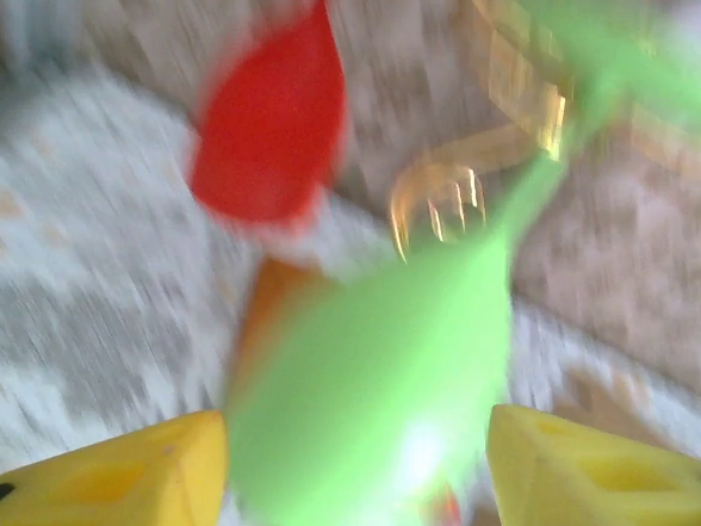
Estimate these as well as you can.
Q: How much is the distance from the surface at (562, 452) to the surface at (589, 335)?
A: 67.2 centimeters
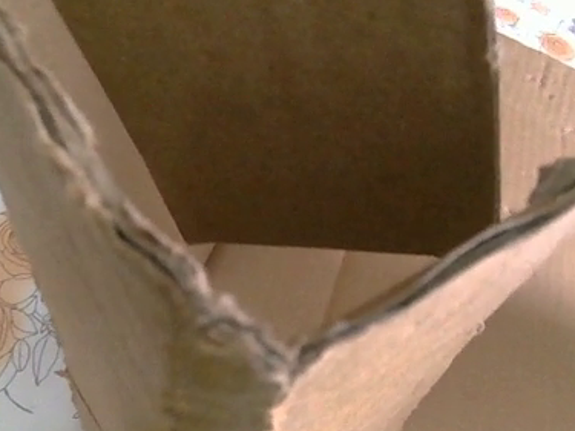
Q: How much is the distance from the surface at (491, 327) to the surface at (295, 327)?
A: 8.9 centimeters
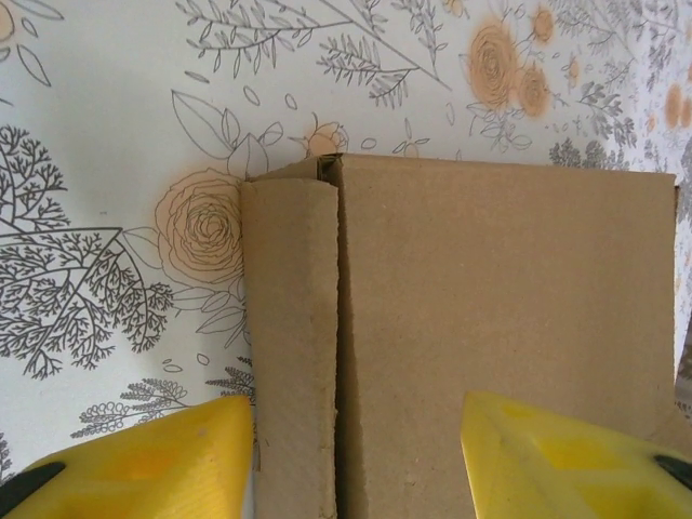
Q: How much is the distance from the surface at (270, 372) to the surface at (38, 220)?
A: 8.2 centimeters
